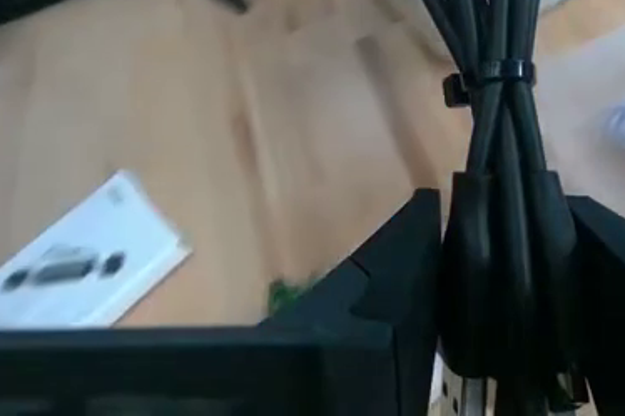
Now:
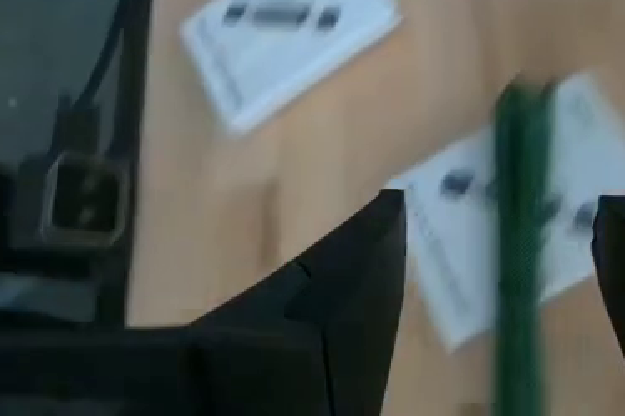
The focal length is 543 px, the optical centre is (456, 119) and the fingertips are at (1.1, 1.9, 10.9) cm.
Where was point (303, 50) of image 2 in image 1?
[87, 299]
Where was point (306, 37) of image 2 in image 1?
[90, 286]
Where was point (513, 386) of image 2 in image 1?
out of view
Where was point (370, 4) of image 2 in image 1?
[156, 240]
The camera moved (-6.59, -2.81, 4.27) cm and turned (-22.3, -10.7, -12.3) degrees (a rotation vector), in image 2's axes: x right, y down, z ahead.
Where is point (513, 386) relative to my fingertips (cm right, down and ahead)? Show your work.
In image 1: out of view, so can't triangulate
Depth by eye ≈ 23.1 cm
Right of the camera = (x - centre x) * depth / focal length = (513 - 456) * 23.1 / 543 = 2.4 cm
Down from the camera = (y - centre y) * depth / focal length = (386 - 119) * 23.1 / 543 = 11.4 cm
From the fingertips = (right, down, depth) - fingertips = (2.4, 11.4, 23.1) - (1.1, 1.9, 10.9) = (1.3, 9.5, 12.2) cm
Is that point where the fingertips would close? no
